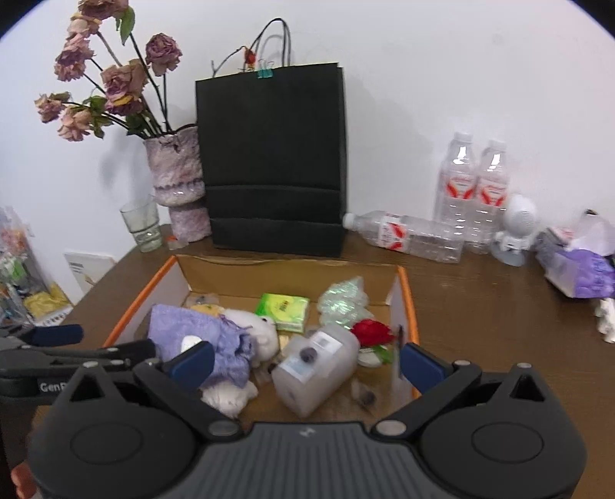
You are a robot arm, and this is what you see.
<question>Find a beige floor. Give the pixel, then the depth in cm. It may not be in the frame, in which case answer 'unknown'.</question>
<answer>unknown</answer>
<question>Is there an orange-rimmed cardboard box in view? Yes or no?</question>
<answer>Yes.</answer>
